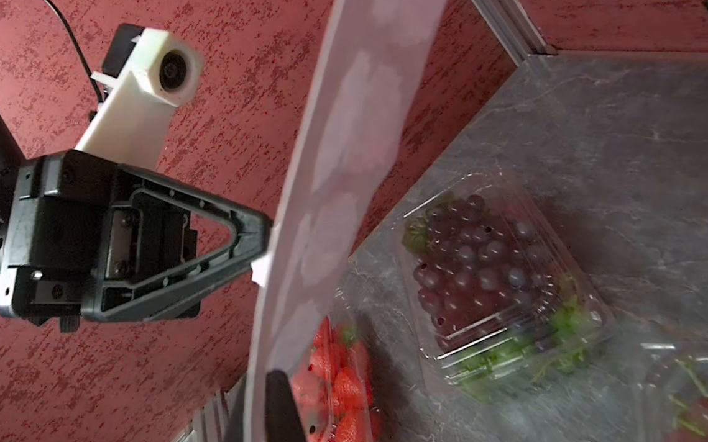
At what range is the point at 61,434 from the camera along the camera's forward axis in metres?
0.635

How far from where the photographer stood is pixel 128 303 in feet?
0.542

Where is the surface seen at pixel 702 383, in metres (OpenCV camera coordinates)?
(0.199, 0.086, 0.318)

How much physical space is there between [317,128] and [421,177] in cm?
64.0

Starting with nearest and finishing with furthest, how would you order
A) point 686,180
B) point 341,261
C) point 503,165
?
point 341,261 → point 686,180 → point 503,165

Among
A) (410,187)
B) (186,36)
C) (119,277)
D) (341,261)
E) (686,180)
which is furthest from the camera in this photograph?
(410,187)

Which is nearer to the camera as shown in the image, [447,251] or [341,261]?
[341,261]

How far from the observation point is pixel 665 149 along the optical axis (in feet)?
1.605

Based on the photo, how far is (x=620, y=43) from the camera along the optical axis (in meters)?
0.615

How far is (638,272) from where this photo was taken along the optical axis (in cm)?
44.1

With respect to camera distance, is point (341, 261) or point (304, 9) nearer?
point (341, 261)

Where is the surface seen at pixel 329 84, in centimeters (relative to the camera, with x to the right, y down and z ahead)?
(-0.4, -2.3, 7.3)

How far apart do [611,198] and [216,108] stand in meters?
0.467

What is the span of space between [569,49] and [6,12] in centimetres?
76.4

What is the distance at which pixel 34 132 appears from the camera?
0.468m

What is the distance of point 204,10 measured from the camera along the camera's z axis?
0.508 meters

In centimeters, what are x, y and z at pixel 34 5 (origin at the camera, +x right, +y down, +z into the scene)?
(-39.3, -24.7, 42.0)

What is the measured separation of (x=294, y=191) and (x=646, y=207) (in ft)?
1.572

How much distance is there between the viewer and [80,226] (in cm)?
16.6

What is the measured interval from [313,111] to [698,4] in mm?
583

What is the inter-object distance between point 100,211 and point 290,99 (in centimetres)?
46.2

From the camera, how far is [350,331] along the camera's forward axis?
55.3cm

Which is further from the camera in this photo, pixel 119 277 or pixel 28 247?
pixel 119 277
